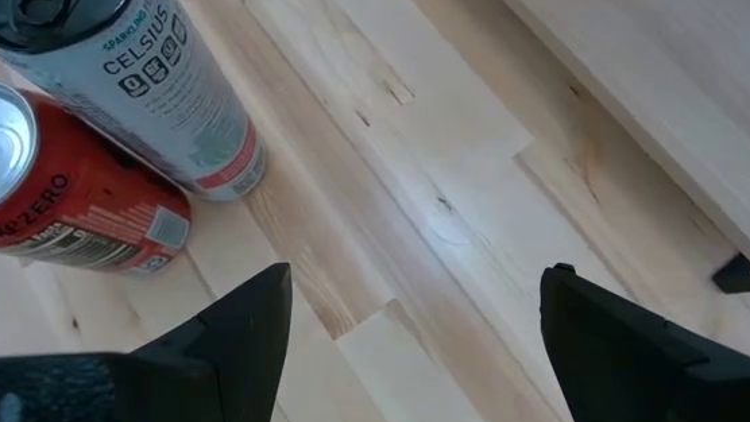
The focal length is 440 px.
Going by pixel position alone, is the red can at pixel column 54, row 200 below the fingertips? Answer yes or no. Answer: No.
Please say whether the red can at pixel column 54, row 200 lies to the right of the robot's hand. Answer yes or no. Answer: No.
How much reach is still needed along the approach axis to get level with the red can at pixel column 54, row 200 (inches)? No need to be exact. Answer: 2
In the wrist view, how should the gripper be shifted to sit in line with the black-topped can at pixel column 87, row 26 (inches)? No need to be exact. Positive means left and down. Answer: [4, -2]
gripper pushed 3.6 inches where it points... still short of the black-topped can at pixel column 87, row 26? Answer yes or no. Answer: No.
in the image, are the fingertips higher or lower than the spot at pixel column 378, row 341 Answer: Higher.
